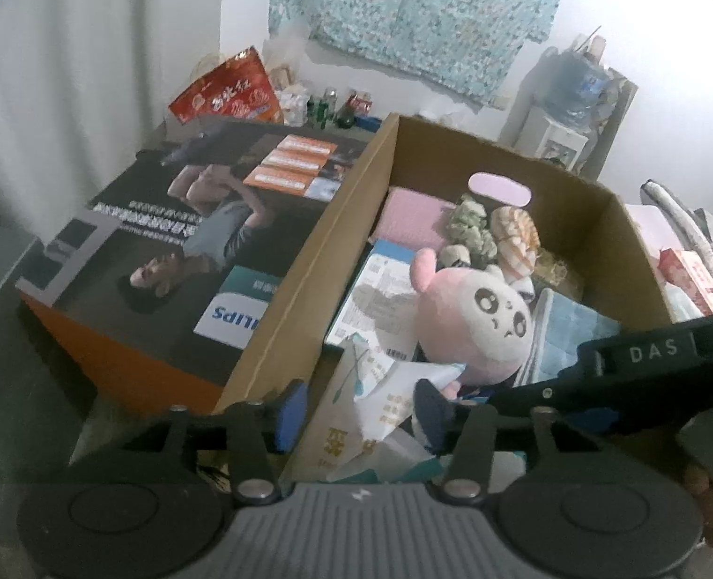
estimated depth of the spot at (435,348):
24.4 centimetres
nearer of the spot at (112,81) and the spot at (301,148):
The spot at (301,148)
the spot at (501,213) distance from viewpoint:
37.3 centimetres
